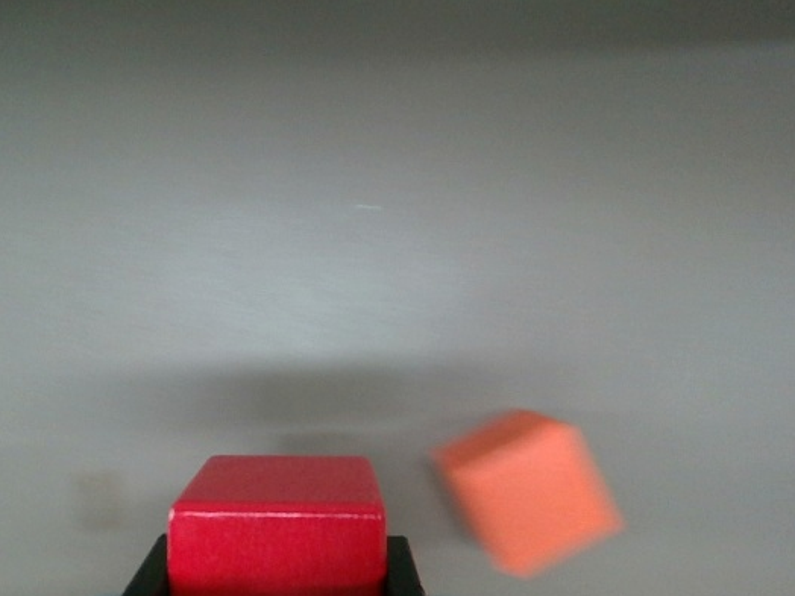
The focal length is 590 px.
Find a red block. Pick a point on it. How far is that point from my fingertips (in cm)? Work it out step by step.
Where the fingertips would meet: at (281, 567), depth ~ 16.4 cm
Red block: at (275, 536), depth ~ 13.8 cm
Forward = object depth - fingertip depth = 13.8 - 16.4 = -2.6 cm
Right of the fingertips ~ 0.0 cm
Down from the fingertips ~ -1.7 cm
Straight-line distance = sqrt(forward**2 + right**2 + down**2) = sqrt((-2.6)**2 + 0.0**2 + (-1.7)**2) = 3.1 cm
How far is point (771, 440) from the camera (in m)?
0.295
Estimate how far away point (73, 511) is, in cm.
28.8
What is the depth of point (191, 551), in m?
0.138
